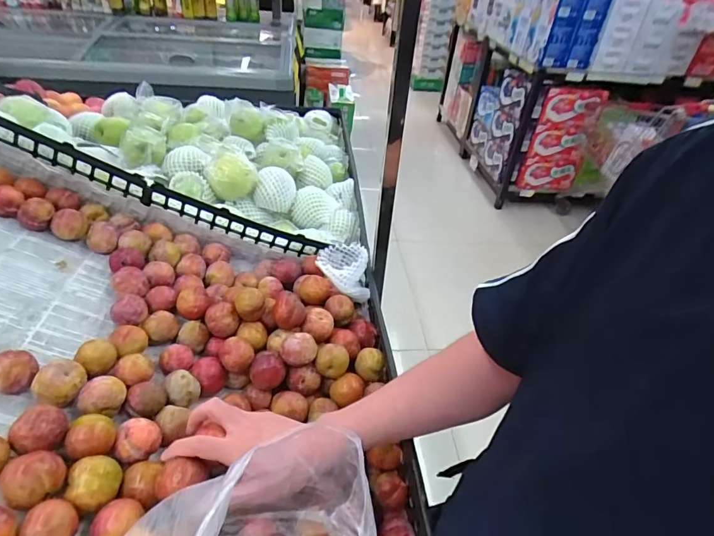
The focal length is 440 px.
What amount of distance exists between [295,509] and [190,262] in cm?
39.5

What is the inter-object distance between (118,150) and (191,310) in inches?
17.36

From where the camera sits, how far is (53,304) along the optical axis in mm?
543

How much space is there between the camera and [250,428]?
44.3cm

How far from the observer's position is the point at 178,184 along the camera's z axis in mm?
772

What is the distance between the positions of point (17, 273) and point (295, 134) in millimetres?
663

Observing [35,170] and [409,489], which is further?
[35,170]

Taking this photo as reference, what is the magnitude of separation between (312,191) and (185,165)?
245 mm

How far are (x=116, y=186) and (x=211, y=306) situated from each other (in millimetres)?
250

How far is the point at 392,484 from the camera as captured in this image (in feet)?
1.61

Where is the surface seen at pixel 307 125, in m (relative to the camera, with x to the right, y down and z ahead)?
(-0.132, -0.374, 1.148)

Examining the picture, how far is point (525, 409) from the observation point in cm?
33.5

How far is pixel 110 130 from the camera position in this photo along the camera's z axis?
90.5 centimetres

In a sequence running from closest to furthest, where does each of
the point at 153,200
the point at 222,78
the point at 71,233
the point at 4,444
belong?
the point at 4,444, the point at 71,233, the point at 153,200, the point at 222,78

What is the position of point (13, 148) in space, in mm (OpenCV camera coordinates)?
(-482, -167, 603)

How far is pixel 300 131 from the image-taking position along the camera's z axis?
3.699 feet

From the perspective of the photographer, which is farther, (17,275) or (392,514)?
(17,275)

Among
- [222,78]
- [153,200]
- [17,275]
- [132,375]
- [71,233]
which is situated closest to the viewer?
[132,375]

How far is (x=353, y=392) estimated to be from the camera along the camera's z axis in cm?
57.1

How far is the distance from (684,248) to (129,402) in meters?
0.51

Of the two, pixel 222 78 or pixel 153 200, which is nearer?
pixel 153 200

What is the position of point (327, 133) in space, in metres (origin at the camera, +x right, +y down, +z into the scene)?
(-0.083, -0.366, 1.189)

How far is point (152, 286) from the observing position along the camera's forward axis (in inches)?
24.14
